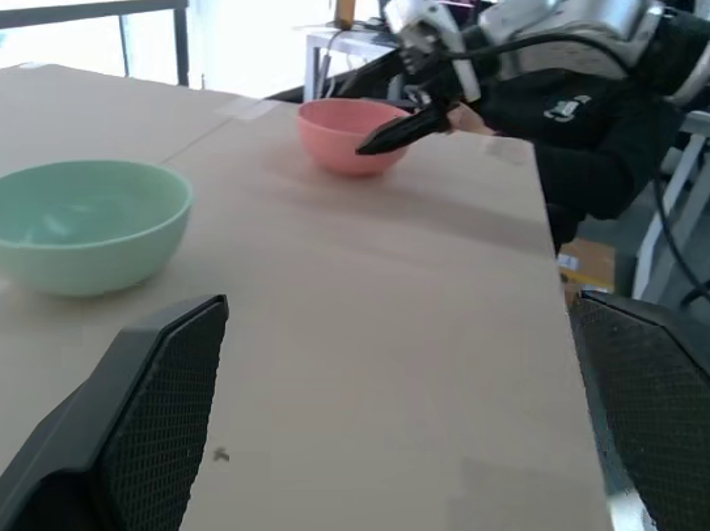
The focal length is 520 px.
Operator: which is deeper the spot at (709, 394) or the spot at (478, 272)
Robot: the spot at (478, 272)
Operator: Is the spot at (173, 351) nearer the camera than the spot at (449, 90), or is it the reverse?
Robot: the spot at (173, 351)
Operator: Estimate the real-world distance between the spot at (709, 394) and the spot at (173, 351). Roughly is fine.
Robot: 3 inches
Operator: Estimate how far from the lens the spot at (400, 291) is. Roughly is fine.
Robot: 15 inches
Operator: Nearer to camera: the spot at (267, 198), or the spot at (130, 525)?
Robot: the spot at (130, 525)
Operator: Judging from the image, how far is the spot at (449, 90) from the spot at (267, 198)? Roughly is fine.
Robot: 8 inches
